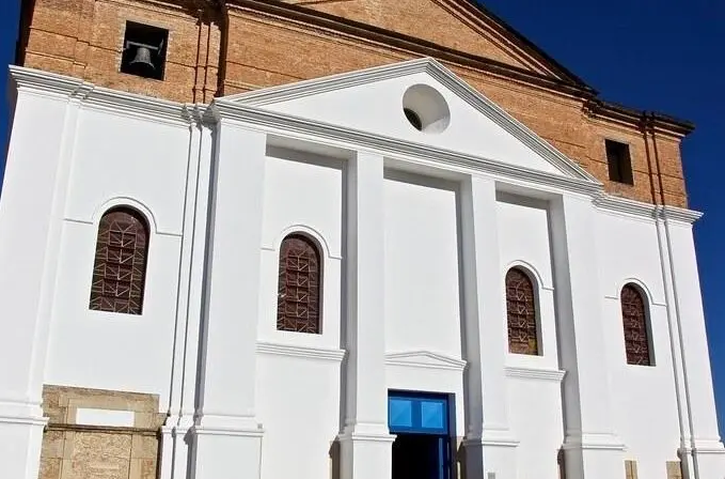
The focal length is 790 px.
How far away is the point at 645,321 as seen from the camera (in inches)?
639

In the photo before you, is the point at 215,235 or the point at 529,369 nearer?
the point at 215,235

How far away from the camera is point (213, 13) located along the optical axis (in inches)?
527

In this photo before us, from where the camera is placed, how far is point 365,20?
15.0 m

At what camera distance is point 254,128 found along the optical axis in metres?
12.7

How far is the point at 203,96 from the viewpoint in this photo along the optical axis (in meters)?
12.8

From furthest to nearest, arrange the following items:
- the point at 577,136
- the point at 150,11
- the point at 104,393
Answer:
the point at 577,136, the point at 150,11, the point at 104,393

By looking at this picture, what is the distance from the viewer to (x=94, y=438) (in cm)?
1072

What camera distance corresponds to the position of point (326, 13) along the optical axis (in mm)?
14290

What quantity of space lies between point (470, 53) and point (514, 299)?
4.95 metres

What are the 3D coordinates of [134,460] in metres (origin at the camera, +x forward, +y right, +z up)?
(10.82, -3.14, -3.03)

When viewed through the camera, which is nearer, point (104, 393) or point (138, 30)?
point (104, 393)

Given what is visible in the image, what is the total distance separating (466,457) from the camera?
13.2 m

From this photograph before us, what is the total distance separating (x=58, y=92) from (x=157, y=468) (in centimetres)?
564

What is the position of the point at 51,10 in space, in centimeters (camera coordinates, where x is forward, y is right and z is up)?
(1210, -478, 352)

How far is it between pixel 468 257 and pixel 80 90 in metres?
7.09

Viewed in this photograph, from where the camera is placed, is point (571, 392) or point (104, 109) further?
point (571, 392)

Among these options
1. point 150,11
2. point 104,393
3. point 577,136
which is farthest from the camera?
point 577,136

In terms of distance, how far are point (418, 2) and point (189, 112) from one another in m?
5.64

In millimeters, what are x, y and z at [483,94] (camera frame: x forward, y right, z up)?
(15278, 2344, 2811)

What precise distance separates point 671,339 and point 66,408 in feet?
38.6

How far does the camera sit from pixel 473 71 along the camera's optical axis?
50.7 ft

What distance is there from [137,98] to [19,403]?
16.0 feet
